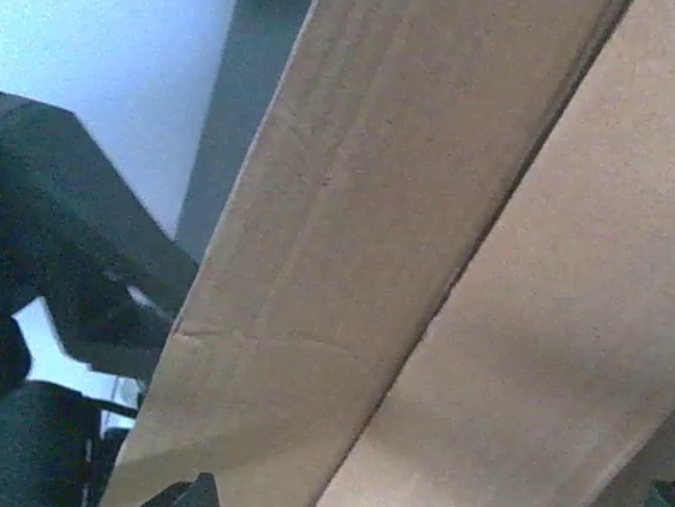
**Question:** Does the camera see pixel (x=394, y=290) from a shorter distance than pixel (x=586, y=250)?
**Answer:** No.

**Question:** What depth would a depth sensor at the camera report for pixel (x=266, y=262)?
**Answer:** 115 mm.

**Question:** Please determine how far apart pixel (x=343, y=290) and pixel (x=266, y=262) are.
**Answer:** 17 mm.

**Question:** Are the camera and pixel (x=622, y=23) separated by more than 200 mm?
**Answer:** No.

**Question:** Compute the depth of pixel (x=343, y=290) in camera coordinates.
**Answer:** 124 mm.

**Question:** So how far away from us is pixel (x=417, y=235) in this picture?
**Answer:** 123 mm.

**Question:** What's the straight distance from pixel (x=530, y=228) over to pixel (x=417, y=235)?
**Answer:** 21 mm.

